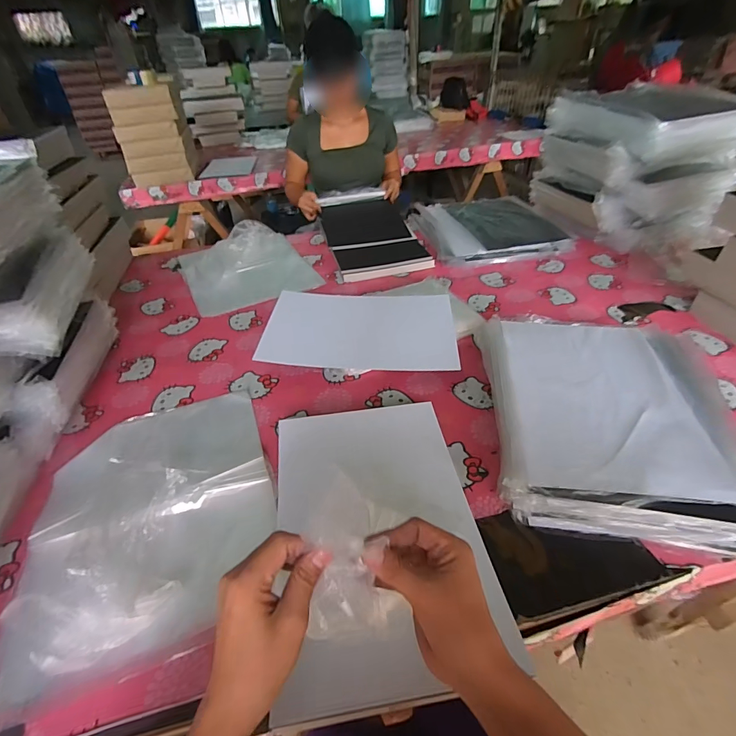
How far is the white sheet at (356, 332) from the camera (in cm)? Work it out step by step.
Endpoints: (260, 336), (457, 340)
True size ~ 41.3 cm
Size in the image = sqrt((457 - 260)**2 + (340 - 336)**2) = 197 px
Focal length ~ 400 px
Distance from the camera = focal length * true size / size in the image = 400 * 41.3 / 197 = 83.9 cm
